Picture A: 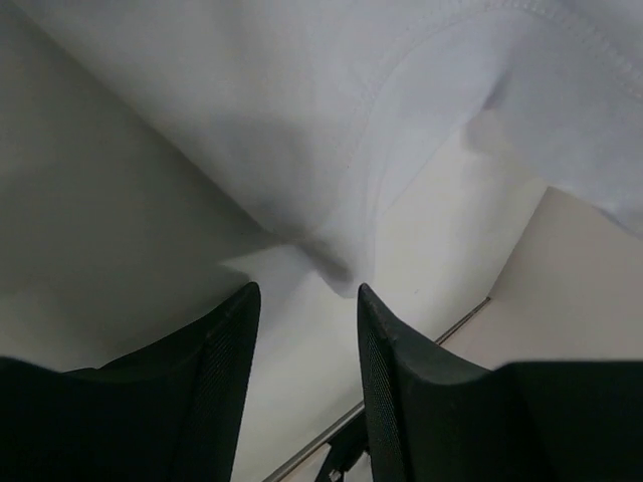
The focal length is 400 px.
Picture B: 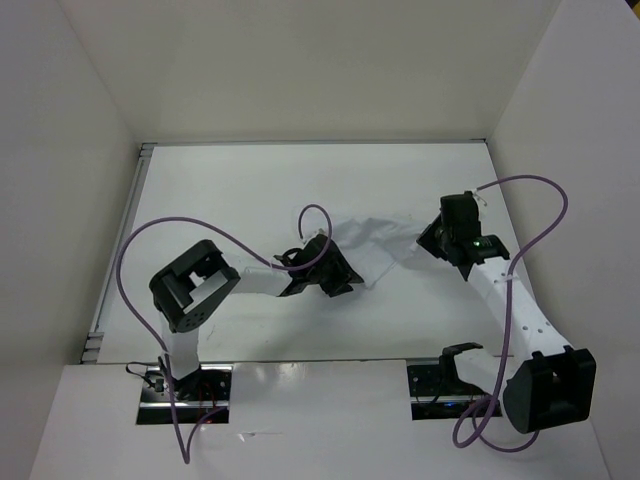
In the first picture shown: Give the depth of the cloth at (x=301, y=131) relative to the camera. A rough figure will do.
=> Around 12 cm.
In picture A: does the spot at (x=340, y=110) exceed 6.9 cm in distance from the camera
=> Yes.
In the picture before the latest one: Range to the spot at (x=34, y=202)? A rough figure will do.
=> Estimated at 8 cm.
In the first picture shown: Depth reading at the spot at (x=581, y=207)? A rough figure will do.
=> Around 50 cm.
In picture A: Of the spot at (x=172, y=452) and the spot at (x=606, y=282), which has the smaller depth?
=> Should be the spot at (x=172, y=452).
